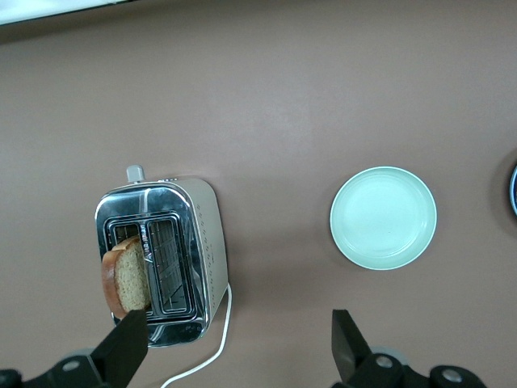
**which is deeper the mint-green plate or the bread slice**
I think the mint-green plate.

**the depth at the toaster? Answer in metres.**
Looks like 0.448 m.

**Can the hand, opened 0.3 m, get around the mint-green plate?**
Yes.

